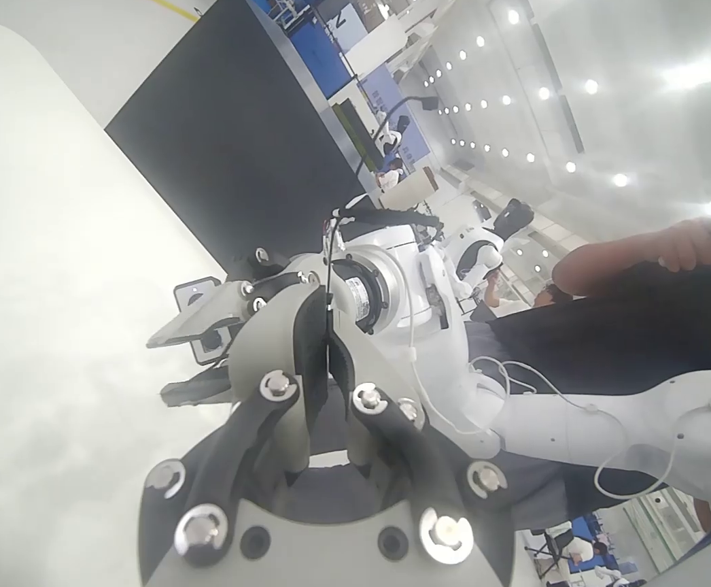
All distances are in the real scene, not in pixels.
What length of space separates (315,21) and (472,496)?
6284 millimetres

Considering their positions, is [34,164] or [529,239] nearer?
[34,164]

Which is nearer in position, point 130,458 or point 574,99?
point 130,458

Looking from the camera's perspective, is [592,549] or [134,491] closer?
[134,491]

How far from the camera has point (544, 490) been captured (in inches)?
22.31

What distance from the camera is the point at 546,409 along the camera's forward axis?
16.53 inches

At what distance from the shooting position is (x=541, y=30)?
475.8cm

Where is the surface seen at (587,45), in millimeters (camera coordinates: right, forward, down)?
(2985, 4290, -3189)

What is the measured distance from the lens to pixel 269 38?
0.628 metres

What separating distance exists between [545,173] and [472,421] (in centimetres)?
677.6

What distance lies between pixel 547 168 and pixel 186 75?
21.509 ft

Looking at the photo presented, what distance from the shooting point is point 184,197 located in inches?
30.07

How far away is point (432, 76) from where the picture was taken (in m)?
6.511

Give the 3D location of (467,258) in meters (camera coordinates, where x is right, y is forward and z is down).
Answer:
(0.751, 2.255, -0.234)

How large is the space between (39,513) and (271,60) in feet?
2.515

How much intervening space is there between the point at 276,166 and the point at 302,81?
0.186 m

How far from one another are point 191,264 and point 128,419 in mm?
263

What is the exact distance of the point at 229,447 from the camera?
0.070m

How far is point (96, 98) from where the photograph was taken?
4.754ft

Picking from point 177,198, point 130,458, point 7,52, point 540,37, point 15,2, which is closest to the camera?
point 130,458

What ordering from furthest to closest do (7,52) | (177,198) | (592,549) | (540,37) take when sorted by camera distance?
(540,37)
(592,549)
(177,198)
(7,52)

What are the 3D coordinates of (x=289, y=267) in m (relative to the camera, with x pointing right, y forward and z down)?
(-0.038, 0.186, -0.015)

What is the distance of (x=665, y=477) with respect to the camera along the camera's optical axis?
34.4cm
